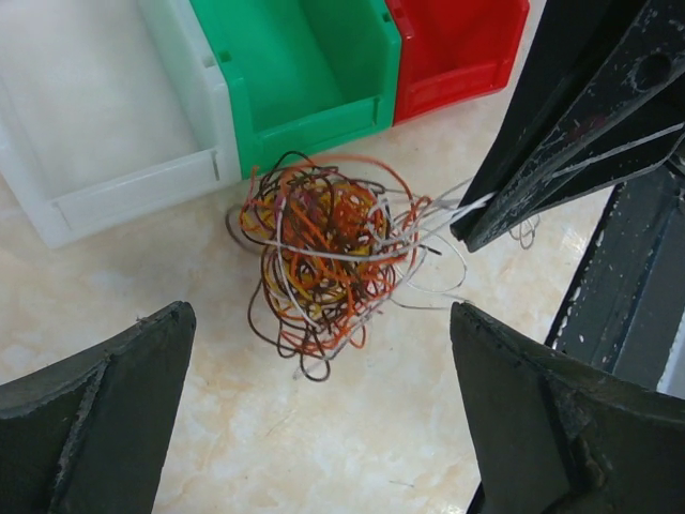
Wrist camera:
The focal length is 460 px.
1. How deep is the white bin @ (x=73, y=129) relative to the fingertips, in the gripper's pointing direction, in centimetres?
17.3 cm
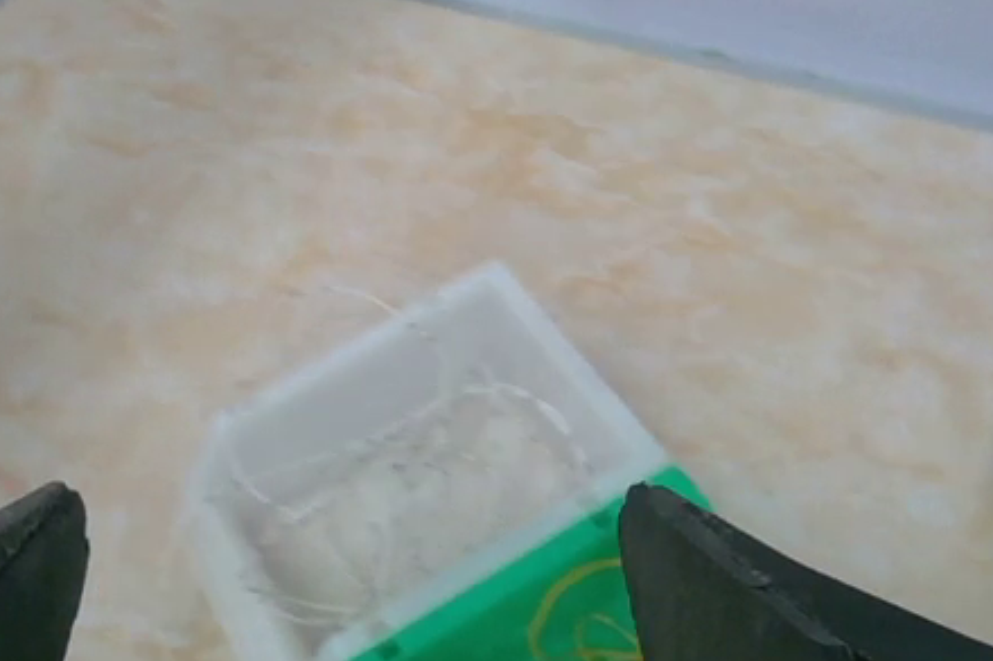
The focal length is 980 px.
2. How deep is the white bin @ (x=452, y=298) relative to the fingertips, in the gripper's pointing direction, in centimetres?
21.2 cm
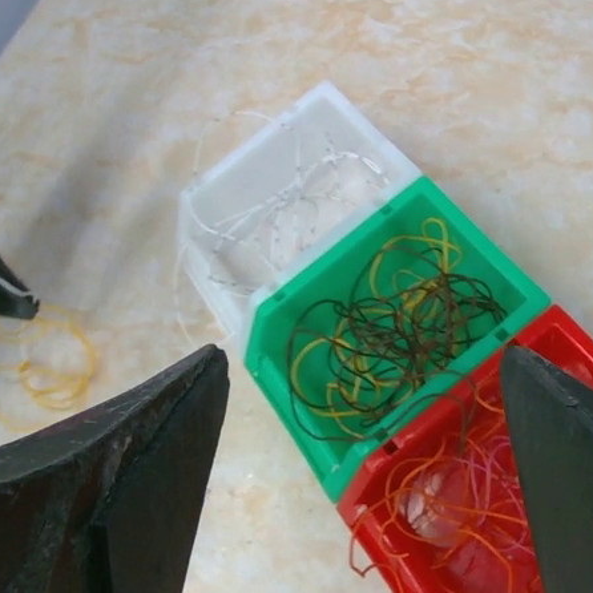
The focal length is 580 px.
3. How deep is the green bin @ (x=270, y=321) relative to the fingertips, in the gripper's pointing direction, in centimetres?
14.0 cm
